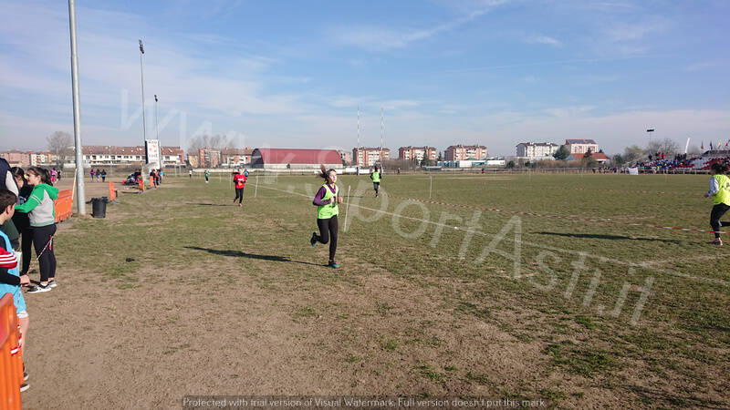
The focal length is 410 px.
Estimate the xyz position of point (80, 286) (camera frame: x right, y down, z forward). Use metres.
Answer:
(-4.85, 1.39, 7.05)

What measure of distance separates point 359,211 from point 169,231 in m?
7.87

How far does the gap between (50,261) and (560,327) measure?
306 inches

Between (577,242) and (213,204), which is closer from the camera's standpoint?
(577,242)

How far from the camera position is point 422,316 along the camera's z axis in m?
5.70

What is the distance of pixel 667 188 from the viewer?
33438mm

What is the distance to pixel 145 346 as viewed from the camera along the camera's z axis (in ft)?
15.5

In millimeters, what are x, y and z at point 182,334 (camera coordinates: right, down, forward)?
(-2225, 1589, 5055)

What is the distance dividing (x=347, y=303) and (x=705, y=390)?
13.7 ft

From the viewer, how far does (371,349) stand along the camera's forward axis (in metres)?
4.66

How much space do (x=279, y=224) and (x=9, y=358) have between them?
11885 mm

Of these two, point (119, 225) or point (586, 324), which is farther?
point (119, 225)

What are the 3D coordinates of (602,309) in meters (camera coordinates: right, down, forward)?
(3.40, 1.50, 5.92)

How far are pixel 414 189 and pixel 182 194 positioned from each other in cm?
1793

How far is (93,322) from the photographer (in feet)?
17.9

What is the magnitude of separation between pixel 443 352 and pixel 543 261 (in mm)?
5117

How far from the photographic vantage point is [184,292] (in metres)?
6.76

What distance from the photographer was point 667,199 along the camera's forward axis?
2334cm

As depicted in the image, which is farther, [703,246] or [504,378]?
[703,246]

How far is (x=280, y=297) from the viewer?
6.55 metres

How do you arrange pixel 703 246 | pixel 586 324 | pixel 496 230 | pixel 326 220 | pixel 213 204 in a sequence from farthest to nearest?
1. pixel 213 204
2. pixel 496 230
3. pixel 703 246
4. pixel 326 220
5. pixel 586 324

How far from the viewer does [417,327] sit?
5.31m

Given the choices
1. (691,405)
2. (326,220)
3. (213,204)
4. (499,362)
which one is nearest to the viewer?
(691,405)
